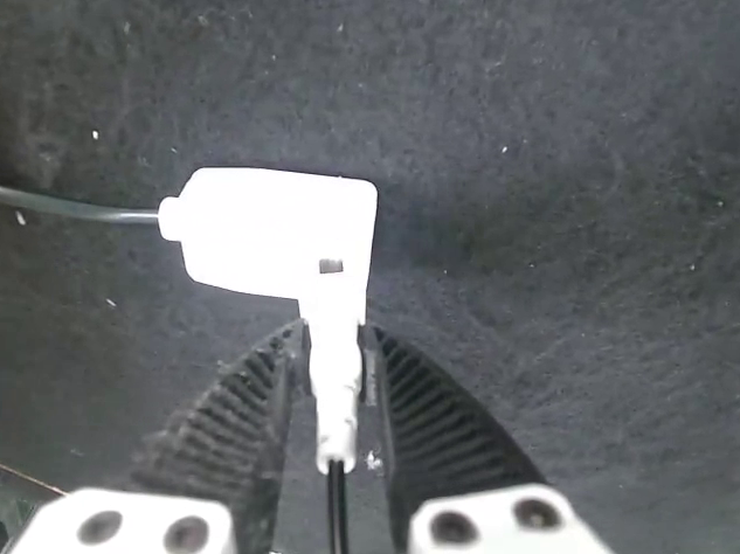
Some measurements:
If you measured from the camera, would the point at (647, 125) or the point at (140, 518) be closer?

the point at (140, 518)

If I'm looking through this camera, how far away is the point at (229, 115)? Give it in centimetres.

approximately 13.1 cm

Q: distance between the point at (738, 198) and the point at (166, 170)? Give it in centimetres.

approximately 14.8 cm

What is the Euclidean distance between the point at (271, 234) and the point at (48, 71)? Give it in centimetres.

approximately 6.7 cm

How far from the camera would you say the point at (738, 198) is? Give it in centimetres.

approximately 13.5 cm

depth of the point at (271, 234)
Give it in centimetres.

approximately 13.4 cm

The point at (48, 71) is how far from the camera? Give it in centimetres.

approximately 12.8 cm

